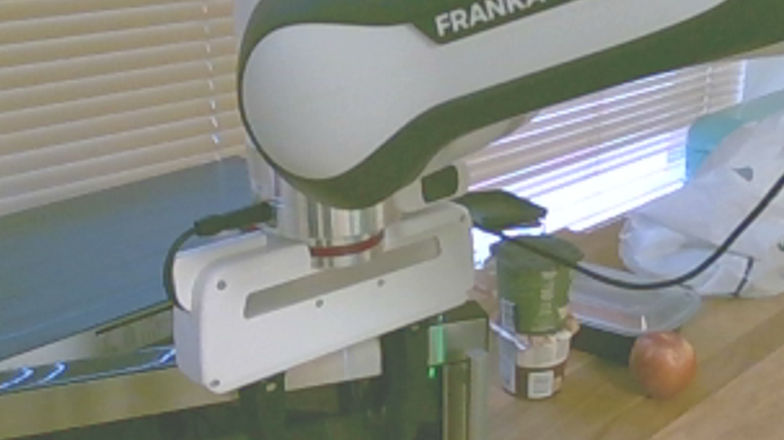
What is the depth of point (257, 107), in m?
0.43
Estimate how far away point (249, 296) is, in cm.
56.9
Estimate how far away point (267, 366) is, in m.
0.59
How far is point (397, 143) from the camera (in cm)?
41.5
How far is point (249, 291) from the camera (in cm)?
56.8
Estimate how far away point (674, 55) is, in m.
0.36
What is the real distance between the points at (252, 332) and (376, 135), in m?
0.19
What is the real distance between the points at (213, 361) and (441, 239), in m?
0.17
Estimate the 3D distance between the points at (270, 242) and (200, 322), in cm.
5.8
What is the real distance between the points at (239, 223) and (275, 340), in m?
0.07
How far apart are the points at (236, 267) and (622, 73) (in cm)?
25.7
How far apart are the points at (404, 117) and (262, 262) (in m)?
0.18
